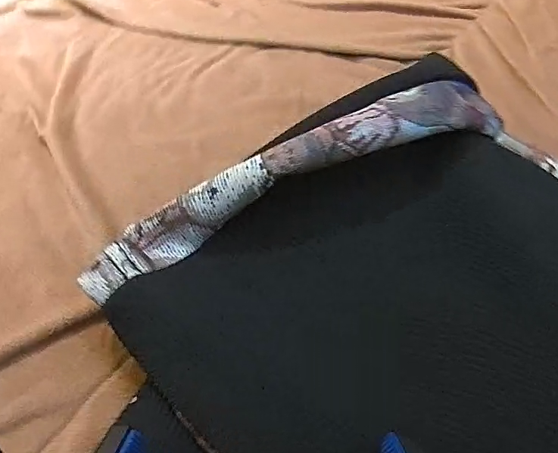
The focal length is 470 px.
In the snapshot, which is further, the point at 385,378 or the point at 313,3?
the point at 313,3

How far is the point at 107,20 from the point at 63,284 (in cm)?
24.8

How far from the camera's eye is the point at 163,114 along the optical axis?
0.847ft

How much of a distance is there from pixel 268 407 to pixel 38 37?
1.139 ft

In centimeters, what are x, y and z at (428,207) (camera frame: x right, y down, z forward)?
(5.5, -0.8, 16.8)

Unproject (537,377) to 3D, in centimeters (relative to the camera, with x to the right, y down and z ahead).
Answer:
(8.1, 4.4, 12.6)

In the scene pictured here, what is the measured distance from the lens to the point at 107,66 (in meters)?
0.293

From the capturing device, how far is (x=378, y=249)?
0.527ft

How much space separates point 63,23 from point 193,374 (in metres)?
0.336

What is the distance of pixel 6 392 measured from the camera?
0.163m

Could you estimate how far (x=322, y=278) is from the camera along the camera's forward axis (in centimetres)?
15.6

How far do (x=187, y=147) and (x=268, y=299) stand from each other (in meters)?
0.118

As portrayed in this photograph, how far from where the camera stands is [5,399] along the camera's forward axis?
0.528 ft

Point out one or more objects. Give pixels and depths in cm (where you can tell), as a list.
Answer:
- bed (131,32): 32.3 cm
- patterned lining band (190,222)

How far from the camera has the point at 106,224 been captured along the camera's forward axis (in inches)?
8.20

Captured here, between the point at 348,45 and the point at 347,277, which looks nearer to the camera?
the point at 347,277

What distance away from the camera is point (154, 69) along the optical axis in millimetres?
287
